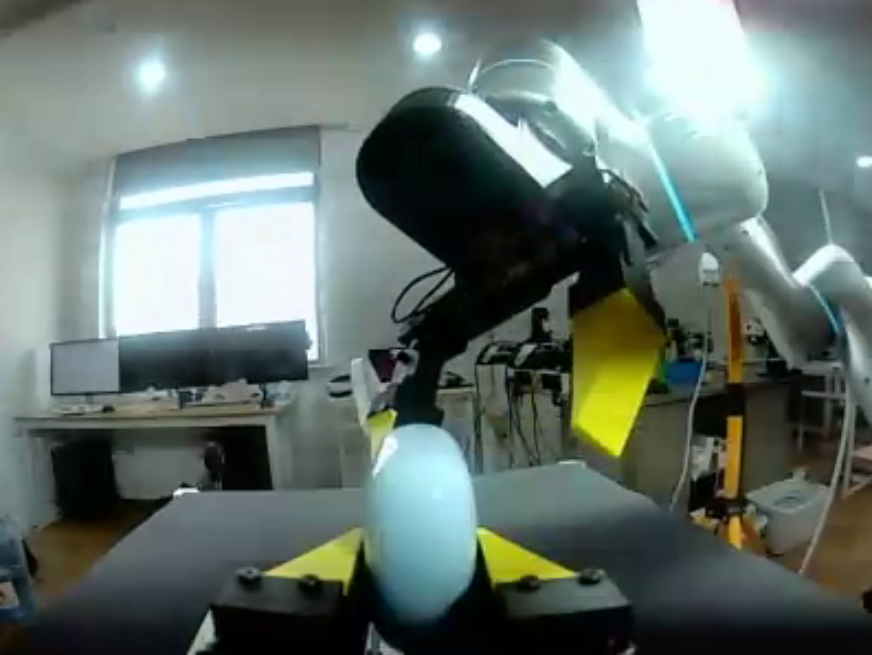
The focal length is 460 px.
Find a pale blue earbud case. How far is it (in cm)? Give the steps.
Pixel: (422, 524)
Opposite edges: (365, 525), (477, 525)
Apparent size = 477 - 365 = 112 px
Actual size ≈ 2.7 cm
Distance from the camera = focal length · actual size / apparent size = 460 · 2.7 / 112 = 11.1 cm
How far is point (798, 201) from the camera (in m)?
2.94
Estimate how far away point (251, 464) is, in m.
2.11
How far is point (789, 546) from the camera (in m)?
1.22
